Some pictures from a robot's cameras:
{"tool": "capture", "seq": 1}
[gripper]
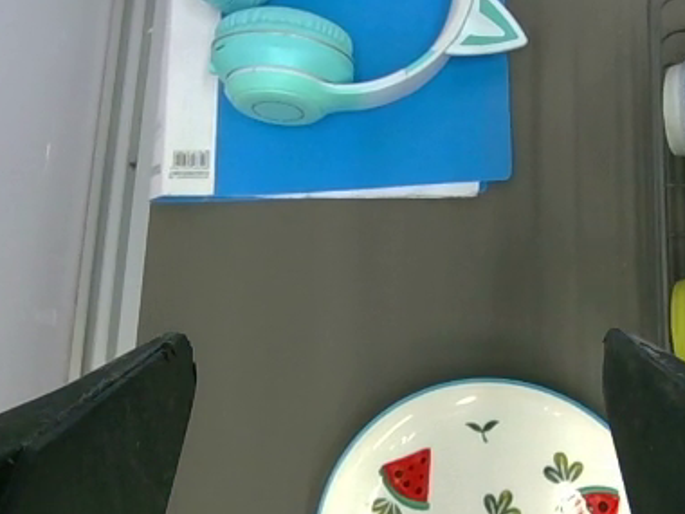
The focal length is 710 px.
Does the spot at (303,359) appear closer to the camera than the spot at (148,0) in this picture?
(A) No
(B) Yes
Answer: (B) Yes
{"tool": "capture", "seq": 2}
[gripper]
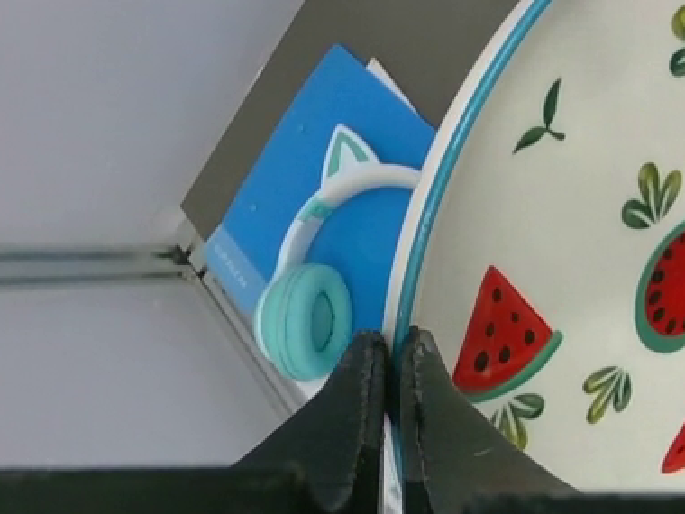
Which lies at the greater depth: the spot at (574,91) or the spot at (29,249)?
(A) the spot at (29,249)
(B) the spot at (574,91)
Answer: (A) the spot at (29,249)
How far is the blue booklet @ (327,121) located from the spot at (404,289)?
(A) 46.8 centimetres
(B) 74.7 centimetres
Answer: (A) 46.8 centimetres
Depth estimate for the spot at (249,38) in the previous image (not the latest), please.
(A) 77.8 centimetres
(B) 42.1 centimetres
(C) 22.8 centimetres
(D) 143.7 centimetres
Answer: (B) 42.1 centimetres
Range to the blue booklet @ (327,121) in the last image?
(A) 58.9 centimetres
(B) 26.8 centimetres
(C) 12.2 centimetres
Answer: (A) 58.9 centimetres
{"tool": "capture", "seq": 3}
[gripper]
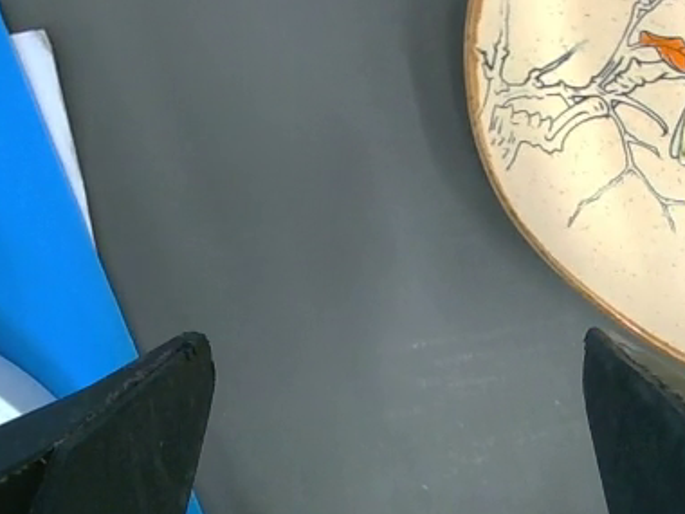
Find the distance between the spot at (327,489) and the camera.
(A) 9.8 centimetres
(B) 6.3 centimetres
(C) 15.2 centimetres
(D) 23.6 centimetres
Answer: (D) 23.6 centimetres
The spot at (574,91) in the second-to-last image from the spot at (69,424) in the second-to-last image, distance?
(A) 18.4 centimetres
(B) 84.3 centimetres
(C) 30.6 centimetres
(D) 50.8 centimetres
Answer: (D) 50.8 centimetres
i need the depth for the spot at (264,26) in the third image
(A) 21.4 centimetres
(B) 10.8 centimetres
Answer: (A) 21.4 centimetres
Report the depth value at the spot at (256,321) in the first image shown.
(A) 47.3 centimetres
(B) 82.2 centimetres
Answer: (A) 47.3 centimetres
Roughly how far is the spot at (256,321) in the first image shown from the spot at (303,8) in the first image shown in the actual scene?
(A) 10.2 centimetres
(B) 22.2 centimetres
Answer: (B) 22.2 centimetres
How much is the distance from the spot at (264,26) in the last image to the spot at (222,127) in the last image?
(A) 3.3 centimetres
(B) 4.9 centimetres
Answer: (A) 3.3 centimetres
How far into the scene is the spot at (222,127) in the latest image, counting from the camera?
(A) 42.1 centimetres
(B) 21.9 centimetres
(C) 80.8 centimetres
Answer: (B) 21.9 centimetres
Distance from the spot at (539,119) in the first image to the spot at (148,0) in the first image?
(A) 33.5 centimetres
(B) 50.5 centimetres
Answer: (A) 33.5 centimetres
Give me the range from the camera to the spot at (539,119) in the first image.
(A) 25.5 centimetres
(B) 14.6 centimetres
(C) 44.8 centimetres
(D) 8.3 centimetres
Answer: (C) 44.8 centimetres
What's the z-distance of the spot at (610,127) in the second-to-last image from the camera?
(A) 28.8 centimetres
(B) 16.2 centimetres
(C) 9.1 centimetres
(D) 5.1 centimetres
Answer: (B) 16.2 centimetres
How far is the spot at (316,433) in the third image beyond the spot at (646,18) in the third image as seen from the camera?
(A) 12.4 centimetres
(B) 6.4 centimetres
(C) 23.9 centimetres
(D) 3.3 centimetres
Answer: (D) 3.3 centimetres
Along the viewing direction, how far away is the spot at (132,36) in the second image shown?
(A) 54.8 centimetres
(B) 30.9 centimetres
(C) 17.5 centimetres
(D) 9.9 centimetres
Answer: (A) 54.8 centimetres
